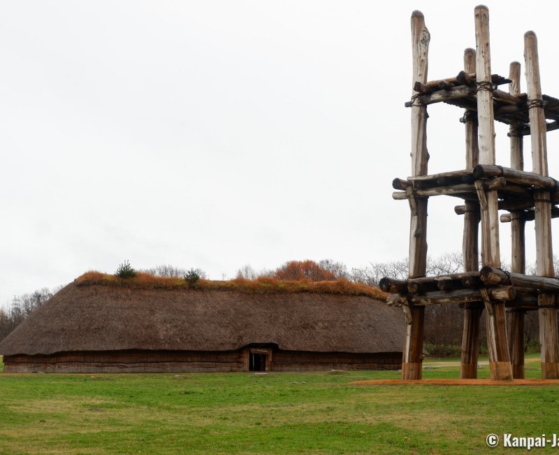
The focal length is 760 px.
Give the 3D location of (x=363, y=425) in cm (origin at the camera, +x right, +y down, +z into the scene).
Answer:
(172, 406, 1555)

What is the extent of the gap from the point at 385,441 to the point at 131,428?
525cm

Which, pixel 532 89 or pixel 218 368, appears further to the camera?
pixel 218 368

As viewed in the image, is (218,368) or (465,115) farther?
(218,368)

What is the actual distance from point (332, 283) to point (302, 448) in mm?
34210

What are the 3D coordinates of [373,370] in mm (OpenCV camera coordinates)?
(5180, 7876, 41688)

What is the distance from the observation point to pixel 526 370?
35312 millimetres

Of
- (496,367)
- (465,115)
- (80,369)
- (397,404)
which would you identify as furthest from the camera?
(80,369)

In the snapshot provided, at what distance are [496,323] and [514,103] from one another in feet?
25.9

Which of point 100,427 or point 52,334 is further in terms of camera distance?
point 52,334

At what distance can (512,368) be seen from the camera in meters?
26.0

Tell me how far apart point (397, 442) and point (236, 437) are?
3.03 metres

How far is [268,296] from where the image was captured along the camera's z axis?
4478 cm

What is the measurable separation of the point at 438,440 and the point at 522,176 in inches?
478

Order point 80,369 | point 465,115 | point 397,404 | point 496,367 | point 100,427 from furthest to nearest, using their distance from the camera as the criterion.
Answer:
point 80,369 > point 465,115 > point 496,367 > point 397,404 > point 100,427

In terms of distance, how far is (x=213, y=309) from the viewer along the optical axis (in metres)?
42.1

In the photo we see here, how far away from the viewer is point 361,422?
52.3 ft

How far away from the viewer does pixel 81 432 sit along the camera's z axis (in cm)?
1502

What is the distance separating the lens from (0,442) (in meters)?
13.6

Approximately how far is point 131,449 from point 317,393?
1005 centimetres

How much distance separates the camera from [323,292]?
1834 inches

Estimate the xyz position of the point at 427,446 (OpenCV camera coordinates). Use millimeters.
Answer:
(2577, 3807, 13188)

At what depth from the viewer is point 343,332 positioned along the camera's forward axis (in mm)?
42938
